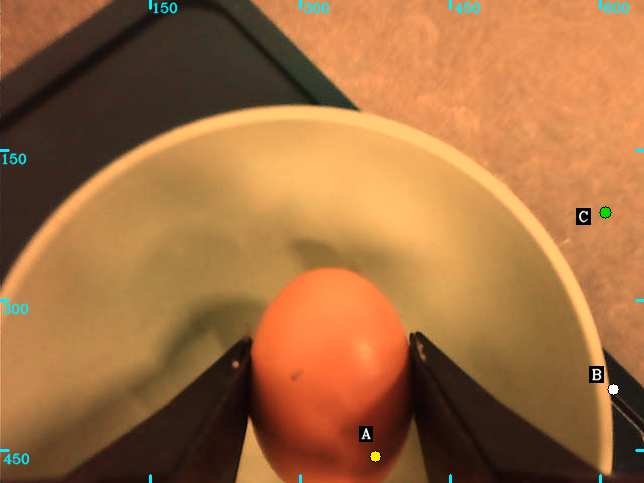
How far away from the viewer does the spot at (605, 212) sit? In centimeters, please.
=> about 18.2 cm
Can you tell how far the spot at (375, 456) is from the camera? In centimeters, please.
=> about 10.2 cm
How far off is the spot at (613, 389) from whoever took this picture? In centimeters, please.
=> about 16.2 cm
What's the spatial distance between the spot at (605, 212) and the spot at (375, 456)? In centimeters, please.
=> about 14.0 cm
